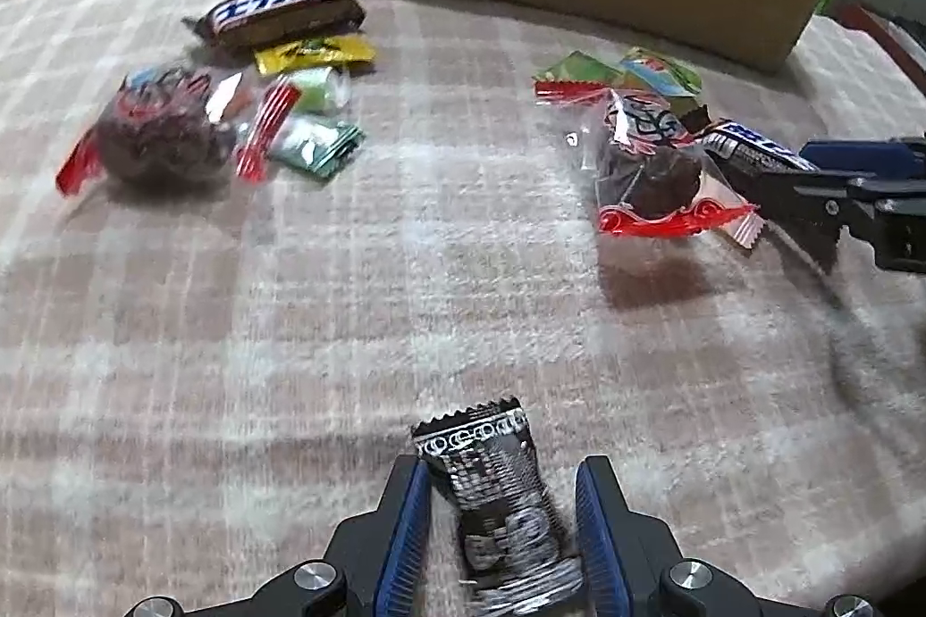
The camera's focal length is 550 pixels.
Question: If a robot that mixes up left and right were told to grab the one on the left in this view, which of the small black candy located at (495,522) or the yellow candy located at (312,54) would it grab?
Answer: The small black candy.

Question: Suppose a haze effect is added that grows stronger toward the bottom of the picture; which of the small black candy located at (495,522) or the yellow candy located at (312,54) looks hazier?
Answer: The small black candy.

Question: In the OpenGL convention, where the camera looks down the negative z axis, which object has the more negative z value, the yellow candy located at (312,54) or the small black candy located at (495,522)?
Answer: The yellow candy.

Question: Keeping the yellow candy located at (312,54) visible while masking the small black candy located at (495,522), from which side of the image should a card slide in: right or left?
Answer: Right.

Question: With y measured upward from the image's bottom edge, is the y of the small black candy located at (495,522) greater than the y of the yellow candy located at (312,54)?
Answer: No.

